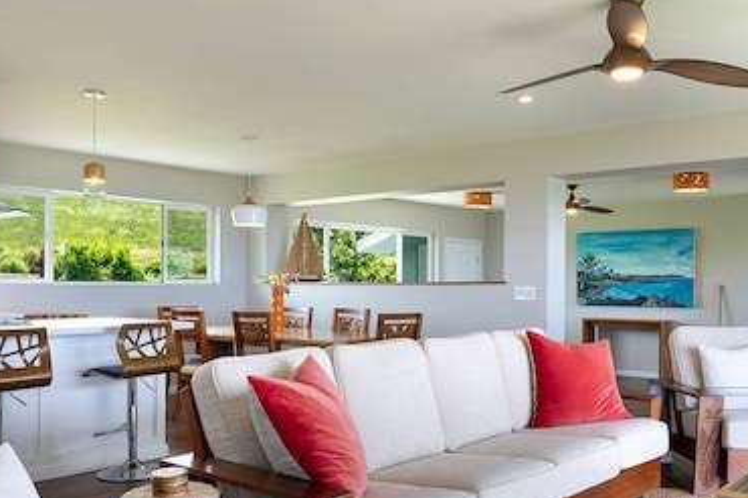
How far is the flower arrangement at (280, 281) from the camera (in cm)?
649.6
